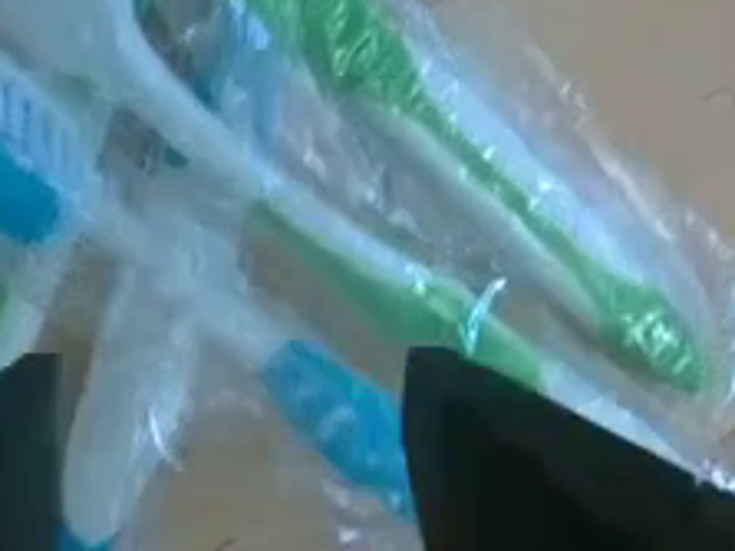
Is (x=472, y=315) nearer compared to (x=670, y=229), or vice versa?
(x=472, y=315)

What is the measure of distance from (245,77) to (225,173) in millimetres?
11

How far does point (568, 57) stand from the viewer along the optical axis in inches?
6.52

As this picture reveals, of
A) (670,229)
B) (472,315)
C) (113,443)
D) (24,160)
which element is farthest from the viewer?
(670,229)

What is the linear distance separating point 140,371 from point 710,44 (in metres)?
0.11

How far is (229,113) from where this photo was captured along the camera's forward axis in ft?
0.39

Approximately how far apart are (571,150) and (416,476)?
0.08 metres

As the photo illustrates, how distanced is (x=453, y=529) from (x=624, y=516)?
0.97 inches

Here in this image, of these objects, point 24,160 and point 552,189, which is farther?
point 552,189

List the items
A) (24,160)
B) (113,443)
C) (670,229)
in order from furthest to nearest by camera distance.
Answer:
(670,229) → (113,443) → (24,160)

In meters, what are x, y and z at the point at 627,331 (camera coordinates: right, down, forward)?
(0.039, 0.008, 0.177)

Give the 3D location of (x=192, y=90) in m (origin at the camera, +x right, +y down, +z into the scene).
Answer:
(-0.019, -0.020, 0.117)

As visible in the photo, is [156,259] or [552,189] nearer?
[156,259]

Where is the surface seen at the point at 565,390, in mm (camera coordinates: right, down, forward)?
(28, 17, 166)

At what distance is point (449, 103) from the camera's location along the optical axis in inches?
5.55

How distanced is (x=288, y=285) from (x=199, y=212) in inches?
0.60

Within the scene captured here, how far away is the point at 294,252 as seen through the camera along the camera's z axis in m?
0.13

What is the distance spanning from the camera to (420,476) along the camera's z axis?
0.344 feet

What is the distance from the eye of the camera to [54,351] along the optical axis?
0.11 meters

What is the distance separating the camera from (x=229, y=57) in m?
0.12

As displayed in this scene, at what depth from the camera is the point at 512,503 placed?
0.282ft

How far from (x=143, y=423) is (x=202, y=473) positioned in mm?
27

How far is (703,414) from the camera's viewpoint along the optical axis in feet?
0.63
